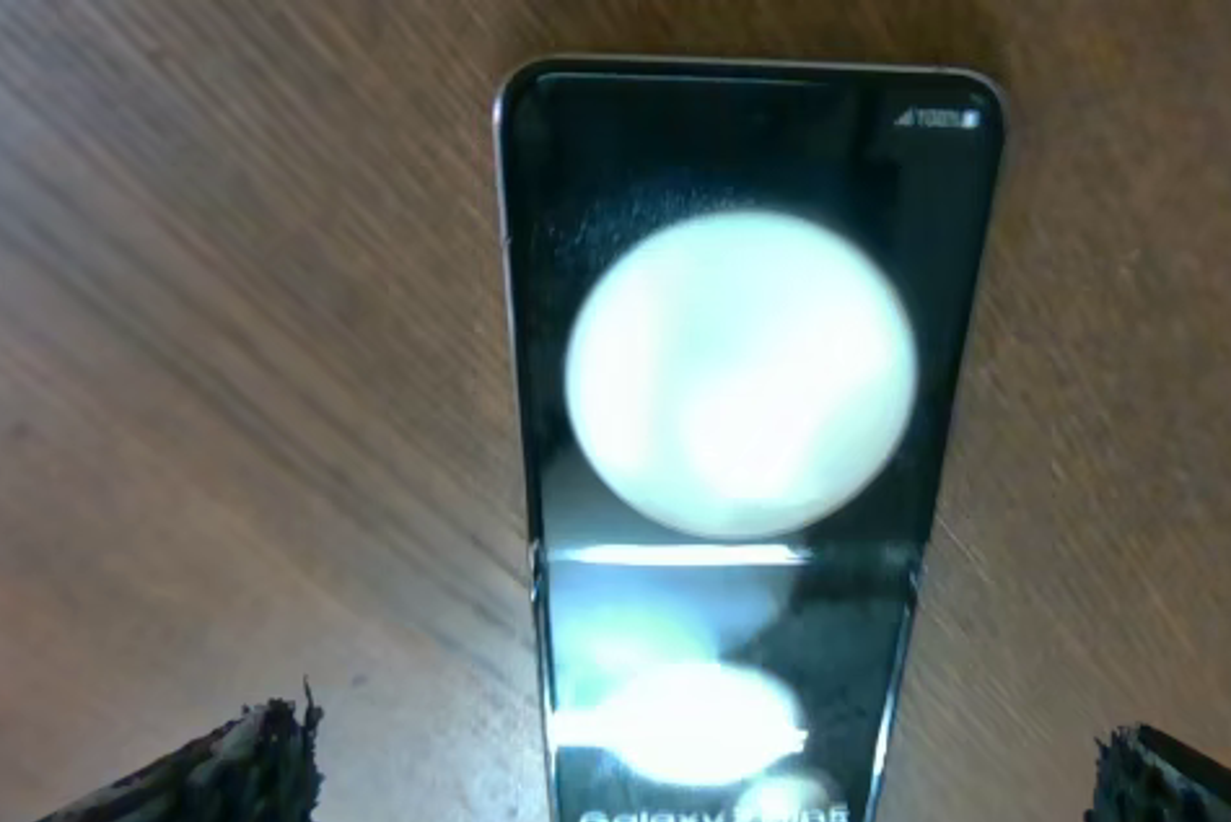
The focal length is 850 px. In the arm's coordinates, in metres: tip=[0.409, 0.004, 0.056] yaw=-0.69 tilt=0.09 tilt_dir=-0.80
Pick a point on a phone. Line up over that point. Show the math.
Phone: at (747, 198)
Going straight down, the gripper lands at: (688, 513)
Gap right in the picture ≈ 0.009 m
Gap up in the picture ≈ 0.053 m
Picture right, in the arm's axes = (cos(yaw), sin(yaw)) = (cos(-0.69), sin(-0.69)) = (0.771, -0.637)
Picture up, in the arm's axes = (-sin(yaw), cos(yaw)) = (0.637, 0.771)
Move = gap right × picture right + gap up × picture up = 0.009 × (0.771, -0.637) + 0.053 × (0.637, 0.771) = (0.041, 0.035) m
Target = tip + move = (0.409, 0.004) + (0.041, 0.035) = (0.450, 0.039) m
Length of the move = √(0.041² + 0.035²) = 0.054 m
Lined up before moving (within 0.02 m)? 0.054 ≥ 0.02, so no
